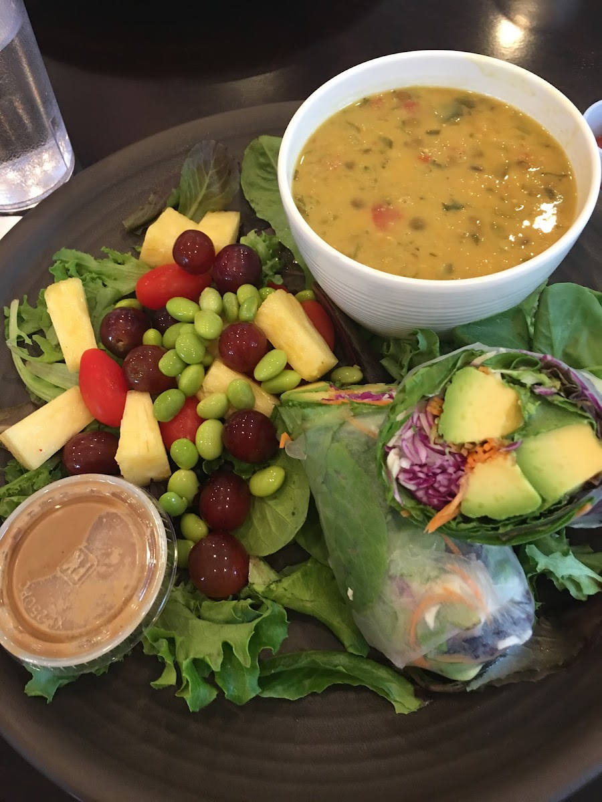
Width across the pineapple chunk at (294, 335), please. In millimeters, please.
Answer: about 18 mm
check: width of the avocado chunk at (478, 408) < 14 mm? (yes/no)
Answer: no
Planning a pinch grasp on the cherry tomato at (103, 386): how wide is it? In millimeters, please.
Answer: about 18 mm
Identify whichever of the avocado chunk at (478, 408) and the pineapple chunk at (294, 335) lies farther from the camera.
Answer: the pineapple chunk
I need the length of the pineapple chunk at (294, 335). In millimeters, please.
Answer: about 38 mm
real length of the cherry tomato at (103, 386)? In millimeters, please.
Answer: about 31 mm
